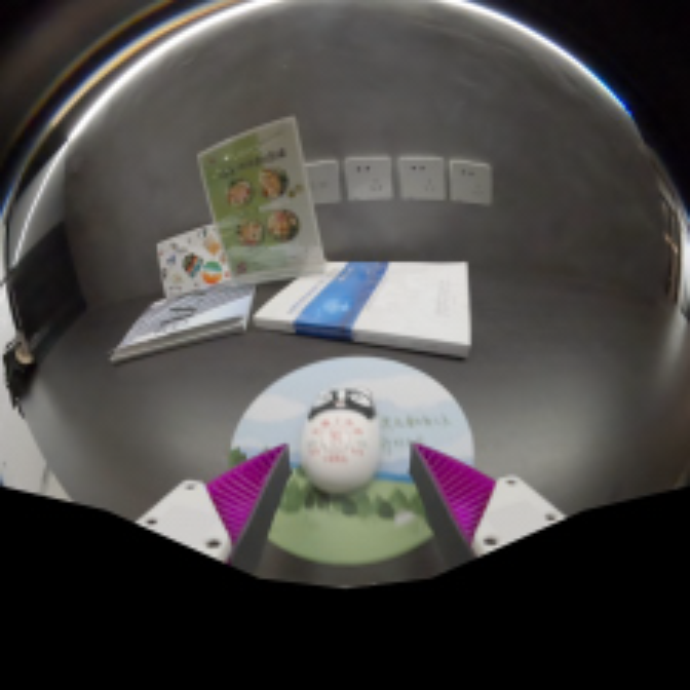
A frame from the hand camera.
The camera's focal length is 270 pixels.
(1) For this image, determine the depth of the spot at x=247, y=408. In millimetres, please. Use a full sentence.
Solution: Seen from the camera, the spot at x=247, y=408 lies at a depth of 267 millimetres.
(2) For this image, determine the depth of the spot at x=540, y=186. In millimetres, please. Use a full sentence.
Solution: Seen from the camera, the spot at x=540, y=186 lies at a depth of 383 millimetres.
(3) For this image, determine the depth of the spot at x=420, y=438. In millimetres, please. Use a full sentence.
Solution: Seen from the camera, the spot at x=420, y=438 lies at a depth of 216 millimetres.
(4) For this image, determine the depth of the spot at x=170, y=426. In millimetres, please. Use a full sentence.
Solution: Seen from the camera, the spot at x=170, y=426 lies at a depth of 249 millimetres.
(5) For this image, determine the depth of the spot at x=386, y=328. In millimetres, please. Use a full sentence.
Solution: Seen from the camera, the spot at x=386, y=328 lies at a depth of 325 millimetres.
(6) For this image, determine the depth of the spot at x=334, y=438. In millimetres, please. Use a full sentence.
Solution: Seen from the camera, the spot at x=334, y=438 lies at a depth of 187 millimetres.
